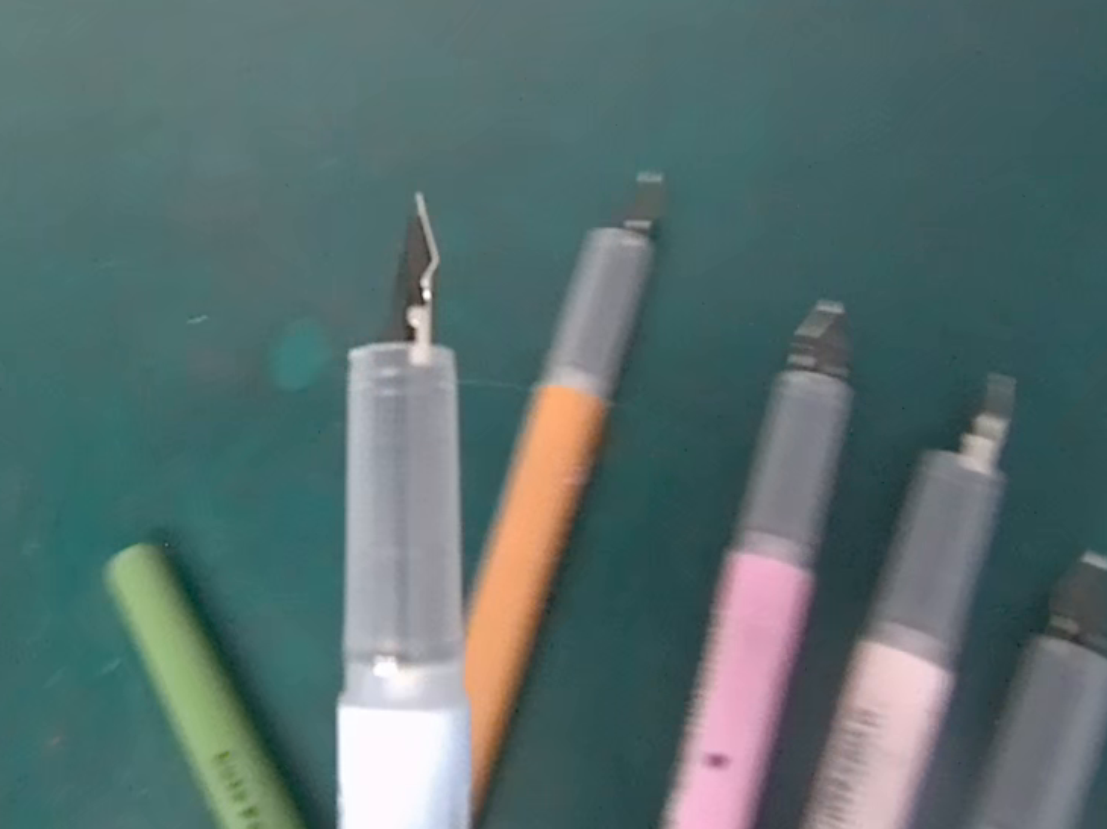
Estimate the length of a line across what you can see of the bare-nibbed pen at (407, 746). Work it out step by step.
True span ≈ 1.1 cm
Endpoints: (338, 746), (469, 746)
Span in pixels = 469 − 338 = 131 px
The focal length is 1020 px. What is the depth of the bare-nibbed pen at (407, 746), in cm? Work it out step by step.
Depth = focal length × true span / span in pixels = 1020 × 1.1 / 131 = 8.6 cm
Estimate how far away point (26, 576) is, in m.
0.209
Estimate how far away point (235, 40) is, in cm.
24.5
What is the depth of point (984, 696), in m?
0.154
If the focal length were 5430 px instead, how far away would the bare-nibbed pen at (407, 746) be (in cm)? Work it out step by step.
Depth = focal length × true span / span in pixels = 5430 × 1.1 / 131 = 45.6 cm
